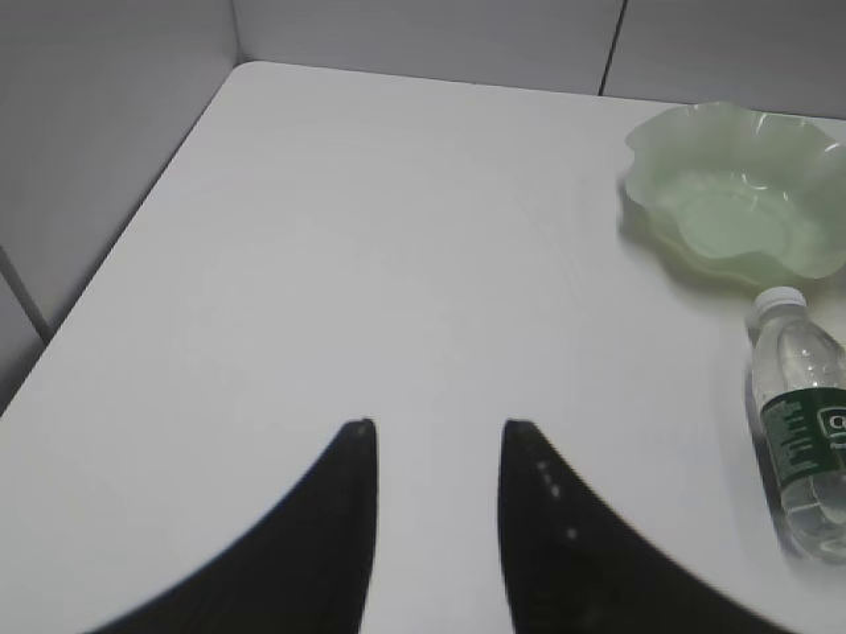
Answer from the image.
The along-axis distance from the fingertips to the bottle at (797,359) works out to 25 cm.
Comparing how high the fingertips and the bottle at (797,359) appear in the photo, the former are lower.
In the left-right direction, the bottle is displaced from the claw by 22 cm right.
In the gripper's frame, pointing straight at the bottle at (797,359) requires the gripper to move down.
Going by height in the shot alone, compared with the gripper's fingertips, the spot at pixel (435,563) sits lower.
